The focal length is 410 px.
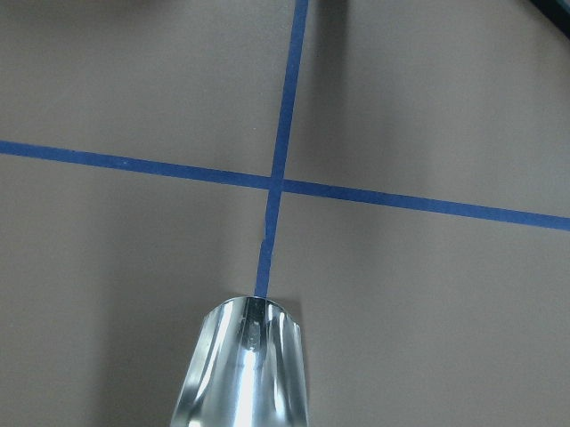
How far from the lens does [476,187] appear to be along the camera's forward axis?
33.0cm

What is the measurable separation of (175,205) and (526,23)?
0.32m

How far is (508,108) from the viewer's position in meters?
0.33

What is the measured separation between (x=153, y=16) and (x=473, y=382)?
386mm

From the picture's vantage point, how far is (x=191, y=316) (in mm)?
323

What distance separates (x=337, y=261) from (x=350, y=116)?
11.6cm

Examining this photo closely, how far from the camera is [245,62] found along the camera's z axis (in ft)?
1.07

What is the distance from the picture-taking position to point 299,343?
31.8 centimetres

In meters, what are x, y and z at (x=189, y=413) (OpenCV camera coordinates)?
(-0.069, 0.144, 0.295)

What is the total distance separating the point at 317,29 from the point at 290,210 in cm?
14.6

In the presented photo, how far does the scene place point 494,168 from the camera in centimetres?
33.1

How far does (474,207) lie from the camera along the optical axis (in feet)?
1.08

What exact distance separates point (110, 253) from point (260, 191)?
12.6 centimetres

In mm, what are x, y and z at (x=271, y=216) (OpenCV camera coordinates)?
(-12, 4, 325)

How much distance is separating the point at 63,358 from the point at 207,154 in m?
0.20

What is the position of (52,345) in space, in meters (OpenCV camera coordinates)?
(-0.182, 0.104, 0.320)

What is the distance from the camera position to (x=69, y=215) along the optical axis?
1.053 feet

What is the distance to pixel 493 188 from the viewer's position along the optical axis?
331mm
